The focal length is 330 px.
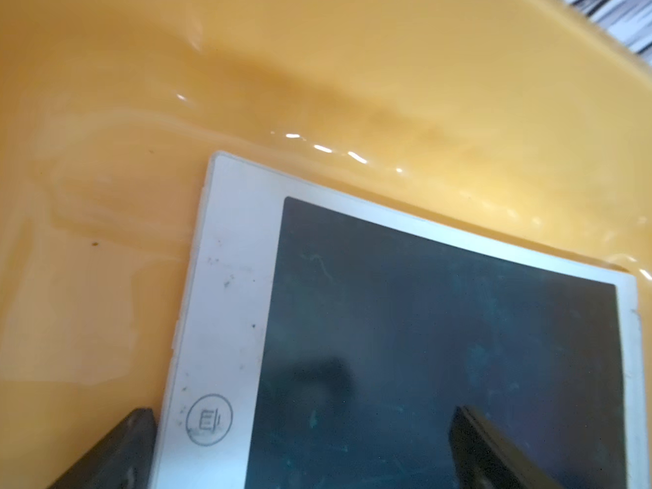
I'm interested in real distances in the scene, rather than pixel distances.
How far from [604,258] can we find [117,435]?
235mm

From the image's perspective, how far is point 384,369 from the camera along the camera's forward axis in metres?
0.12

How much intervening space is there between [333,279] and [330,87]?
63mm

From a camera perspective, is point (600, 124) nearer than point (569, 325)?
Yes

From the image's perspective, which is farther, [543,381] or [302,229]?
[543,381]

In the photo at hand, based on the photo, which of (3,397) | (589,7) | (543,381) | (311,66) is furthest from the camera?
(543,381)

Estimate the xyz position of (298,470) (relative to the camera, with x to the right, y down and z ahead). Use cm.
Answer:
(-0.9, 6.9, 10.8)

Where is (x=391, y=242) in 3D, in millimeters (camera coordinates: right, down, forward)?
(25, -1, 131)

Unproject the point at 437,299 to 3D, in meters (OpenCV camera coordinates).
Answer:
(0.045, 0.021, 0.139)

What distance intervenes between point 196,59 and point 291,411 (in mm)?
109

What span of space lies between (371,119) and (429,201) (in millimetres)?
41

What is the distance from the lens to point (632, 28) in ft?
0.48

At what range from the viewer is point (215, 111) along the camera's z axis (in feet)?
0.35

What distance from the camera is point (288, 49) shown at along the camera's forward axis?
0.10m

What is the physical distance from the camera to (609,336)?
188mm

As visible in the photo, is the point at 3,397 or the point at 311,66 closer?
the point at 3,397

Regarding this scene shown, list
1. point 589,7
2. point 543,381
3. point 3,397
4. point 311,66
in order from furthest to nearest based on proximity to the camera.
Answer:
point 543,381 > point 589,7 > point 311,66 > point 3,397

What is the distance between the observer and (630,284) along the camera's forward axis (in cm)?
19.8

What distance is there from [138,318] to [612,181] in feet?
0.67

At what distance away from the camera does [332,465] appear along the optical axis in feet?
0.37

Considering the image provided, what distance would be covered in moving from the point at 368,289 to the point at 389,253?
1.6cm

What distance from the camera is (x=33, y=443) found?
82 millimetres

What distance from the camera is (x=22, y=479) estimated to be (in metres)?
0.08
